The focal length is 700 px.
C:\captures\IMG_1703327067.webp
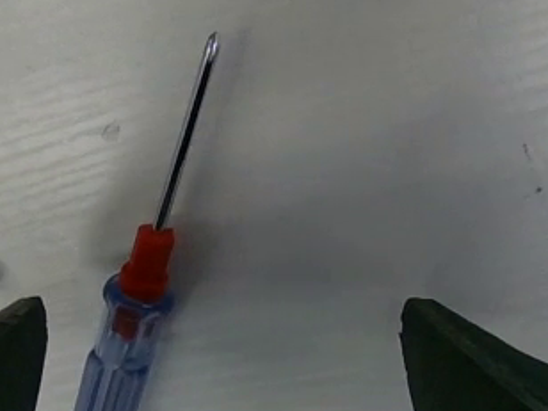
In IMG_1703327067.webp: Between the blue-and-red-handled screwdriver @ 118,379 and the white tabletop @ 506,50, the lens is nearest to the white tabletop.
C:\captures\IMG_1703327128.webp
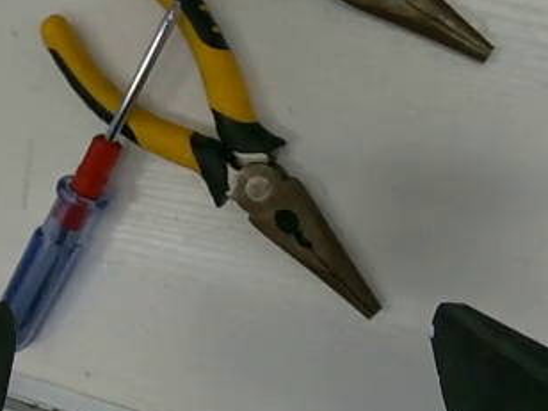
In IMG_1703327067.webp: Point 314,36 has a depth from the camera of 13.6cm.
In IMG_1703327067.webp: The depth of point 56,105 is 14.6cm.
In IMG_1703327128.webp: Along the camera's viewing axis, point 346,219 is 24.9cm out.
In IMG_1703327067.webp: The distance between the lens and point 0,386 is 12.4cm.
